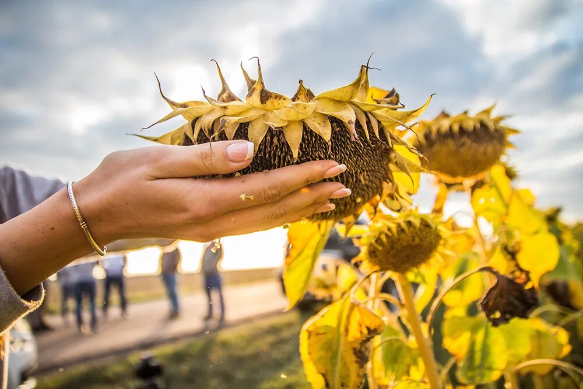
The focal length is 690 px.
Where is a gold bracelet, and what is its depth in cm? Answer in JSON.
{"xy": [83, 221], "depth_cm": 46.5}
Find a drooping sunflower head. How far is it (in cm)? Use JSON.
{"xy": [307, 132], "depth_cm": 43.6}
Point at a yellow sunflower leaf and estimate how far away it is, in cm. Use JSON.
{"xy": [303, 256], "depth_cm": 52.4}
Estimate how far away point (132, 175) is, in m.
0.453
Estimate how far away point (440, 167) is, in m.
0.594
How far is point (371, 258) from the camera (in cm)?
53.8
